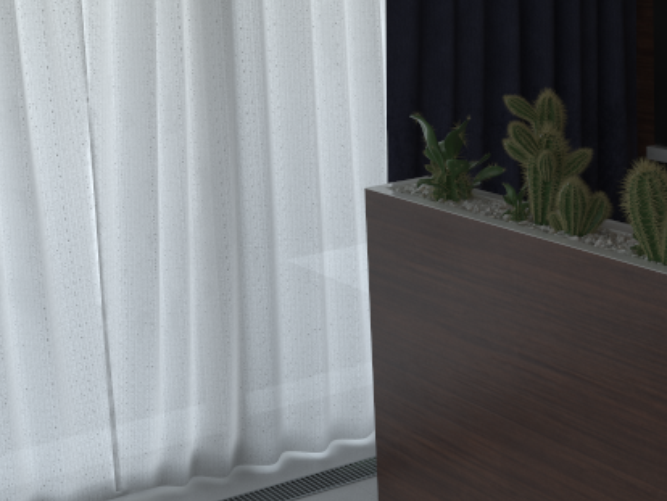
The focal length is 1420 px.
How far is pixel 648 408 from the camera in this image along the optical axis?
8.76 ft

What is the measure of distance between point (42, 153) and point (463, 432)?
1.29 metres

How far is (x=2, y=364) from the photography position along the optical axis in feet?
12.0

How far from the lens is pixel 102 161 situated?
3708 millimetres

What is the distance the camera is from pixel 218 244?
3.94 m

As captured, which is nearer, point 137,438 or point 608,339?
point 608,339

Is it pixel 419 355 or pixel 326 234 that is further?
pixel 326 234

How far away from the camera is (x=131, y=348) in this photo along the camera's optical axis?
3.88 m

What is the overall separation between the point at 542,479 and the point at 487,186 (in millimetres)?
1606

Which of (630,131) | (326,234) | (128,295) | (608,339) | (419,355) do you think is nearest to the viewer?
(608,339)

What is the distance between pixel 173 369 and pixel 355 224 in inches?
26.9

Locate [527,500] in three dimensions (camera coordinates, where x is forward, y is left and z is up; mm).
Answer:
(3015, -384, -497)

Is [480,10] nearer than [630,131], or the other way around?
[480,10]

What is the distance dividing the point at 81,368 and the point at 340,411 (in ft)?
2.89

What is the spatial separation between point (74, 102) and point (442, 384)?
1.20m

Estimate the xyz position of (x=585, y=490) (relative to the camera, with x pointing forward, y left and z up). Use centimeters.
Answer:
(286, -47, -45)

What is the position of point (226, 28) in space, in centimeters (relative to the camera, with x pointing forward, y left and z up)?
(379, 28, 60)

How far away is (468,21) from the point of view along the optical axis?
4.22 m

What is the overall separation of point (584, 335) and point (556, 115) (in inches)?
17.9

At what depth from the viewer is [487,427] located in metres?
3.08

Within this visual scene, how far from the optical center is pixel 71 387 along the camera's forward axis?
3808 millimetres

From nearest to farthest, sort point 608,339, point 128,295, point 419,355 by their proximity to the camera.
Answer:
point 608,339
point 419,355
point 128,295

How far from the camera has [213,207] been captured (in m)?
3.92
